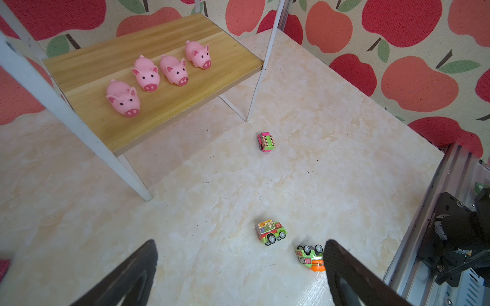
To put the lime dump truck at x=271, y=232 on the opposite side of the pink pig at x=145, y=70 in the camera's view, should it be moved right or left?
left
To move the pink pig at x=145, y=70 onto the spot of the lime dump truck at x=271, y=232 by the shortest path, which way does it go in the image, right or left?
right
